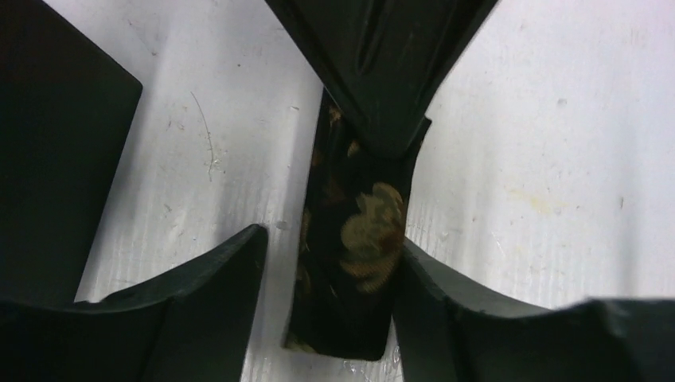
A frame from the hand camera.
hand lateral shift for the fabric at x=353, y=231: Right 0.011 m
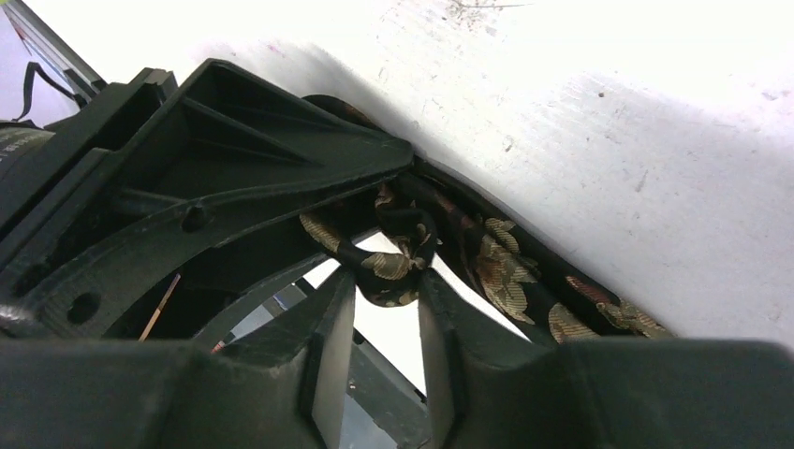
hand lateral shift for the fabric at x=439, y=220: Right 0.021 m
